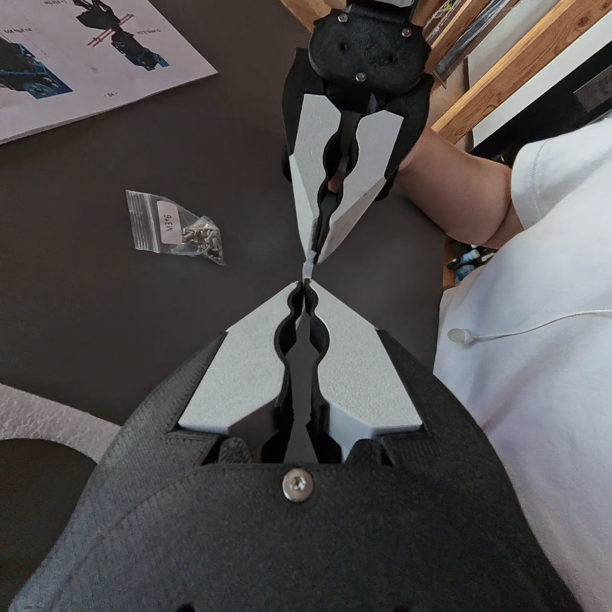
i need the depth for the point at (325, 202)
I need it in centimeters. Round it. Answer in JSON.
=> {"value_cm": 25}
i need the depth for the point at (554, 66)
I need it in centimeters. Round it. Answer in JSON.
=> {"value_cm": 333}
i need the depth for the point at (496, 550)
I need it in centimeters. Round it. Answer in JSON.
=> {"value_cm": 4}
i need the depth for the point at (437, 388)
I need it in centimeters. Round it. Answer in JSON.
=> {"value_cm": 7}
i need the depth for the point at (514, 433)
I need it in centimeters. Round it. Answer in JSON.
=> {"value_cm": 18}
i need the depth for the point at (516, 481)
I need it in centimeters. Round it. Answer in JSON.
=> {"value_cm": 17}
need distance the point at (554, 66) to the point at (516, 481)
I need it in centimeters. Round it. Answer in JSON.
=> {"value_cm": 546}
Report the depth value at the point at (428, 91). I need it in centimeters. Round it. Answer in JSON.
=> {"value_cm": 16}
